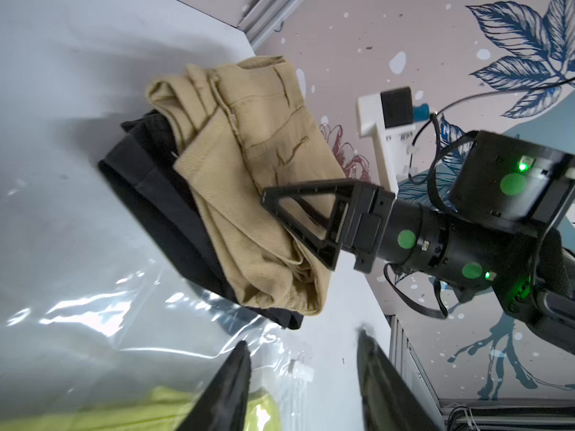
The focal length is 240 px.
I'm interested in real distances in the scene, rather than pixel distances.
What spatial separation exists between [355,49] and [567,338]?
0.499 m

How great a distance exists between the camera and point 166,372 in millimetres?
193

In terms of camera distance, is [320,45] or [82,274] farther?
[320,45]

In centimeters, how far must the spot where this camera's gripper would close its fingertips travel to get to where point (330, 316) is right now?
31.6

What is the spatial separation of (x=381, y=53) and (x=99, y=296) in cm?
53.5

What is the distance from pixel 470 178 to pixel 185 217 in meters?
0.235

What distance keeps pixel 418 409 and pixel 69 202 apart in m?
0.232

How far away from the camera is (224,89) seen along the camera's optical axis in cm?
21.4

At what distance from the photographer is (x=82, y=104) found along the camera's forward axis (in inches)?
8.40

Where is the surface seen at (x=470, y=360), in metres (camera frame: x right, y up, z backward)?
(0.454, -0.336, -0.570)

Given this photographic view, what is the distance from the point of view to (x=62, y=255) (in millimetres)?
171

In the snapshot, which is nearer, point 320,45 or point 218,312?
point 218,312

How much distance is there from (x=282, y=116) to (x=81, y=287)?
23.7 centimetres

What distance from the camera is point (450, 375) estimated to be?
2.001 ft

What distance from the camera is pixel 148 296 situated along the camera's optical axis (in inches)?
7.96

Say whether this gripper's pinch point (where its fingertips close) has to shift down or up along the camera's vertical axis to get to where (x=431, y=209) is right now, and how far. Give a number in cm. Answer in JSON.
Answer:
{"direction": "up", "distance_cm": 5.3}

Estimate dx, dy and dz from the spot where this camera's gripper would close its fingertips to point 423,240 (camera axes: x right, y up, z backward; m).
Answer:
(0.107, 0.029, -0.098)

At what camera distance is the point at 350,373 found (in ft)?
1.239

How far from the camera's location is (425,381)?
611 millimetres

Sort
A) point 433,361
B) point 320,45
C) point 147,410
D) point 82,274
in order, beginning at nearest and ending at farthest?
point 147,410 → point 82,274 → point 320,45 → point 433,361

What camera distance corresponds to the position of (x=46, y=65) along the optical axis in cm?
20.2

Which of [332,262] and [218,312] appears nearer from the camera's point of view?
[332,262]

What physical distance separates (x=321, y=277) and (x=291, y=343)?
0.104 meters

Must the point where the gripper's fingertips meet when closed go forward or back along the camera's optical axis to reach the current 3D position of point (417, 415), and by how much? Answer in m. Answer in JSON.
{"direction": "back", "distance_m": 0.038}

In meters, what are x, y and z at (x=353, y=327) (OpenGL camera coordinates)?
(0.121, -0.189, -0.433)

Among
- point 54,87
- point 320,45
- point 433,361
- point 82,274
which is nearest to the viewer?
point 82,274

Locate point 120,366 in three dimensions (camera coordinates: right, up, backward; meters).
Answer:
(-0.112, -0.095, -0.174)
